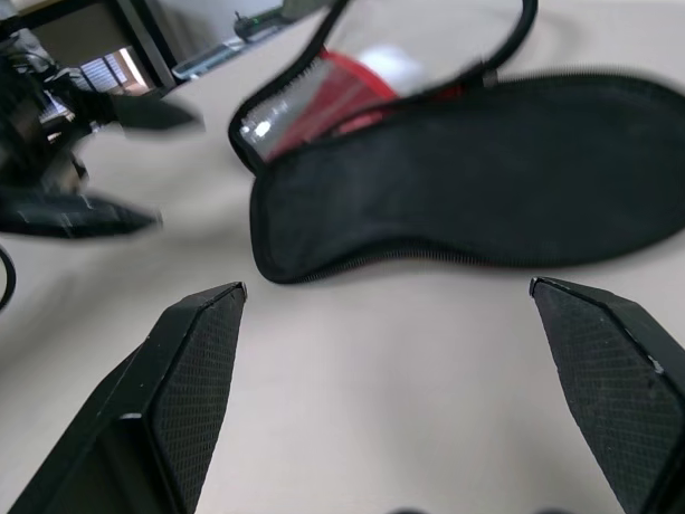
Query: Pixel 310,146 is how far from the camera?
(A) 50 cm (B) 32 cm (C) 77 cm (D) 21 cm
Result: B
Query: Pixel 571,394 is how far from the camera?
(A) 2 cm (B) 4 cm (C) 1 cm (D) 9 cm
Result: D
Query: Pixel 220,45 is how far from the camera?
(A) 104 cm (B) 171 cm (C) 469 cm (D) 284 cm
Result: A
